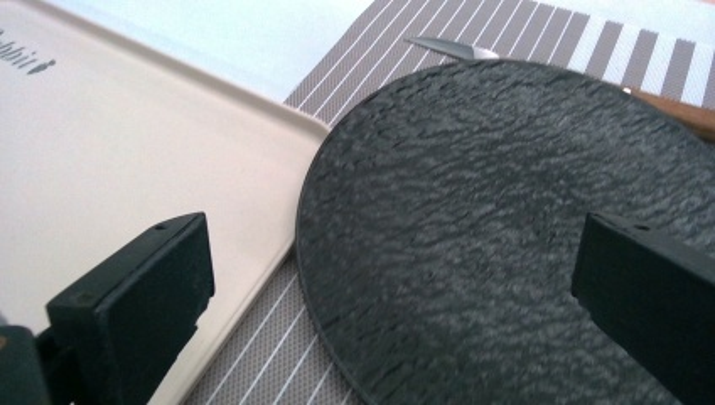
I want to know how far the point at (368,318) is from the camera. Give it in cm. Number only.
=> 15.6
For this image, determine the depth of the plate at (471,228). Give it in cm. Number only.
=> 18.1
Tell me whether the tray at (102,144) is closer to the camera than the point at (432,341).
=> Nope
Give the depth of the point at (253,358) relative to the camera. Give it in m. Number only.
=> 0.168
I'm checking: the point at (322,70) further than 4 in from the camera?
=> Yep
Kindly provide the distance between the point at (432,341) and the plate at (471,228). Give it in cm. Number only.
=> 5.9
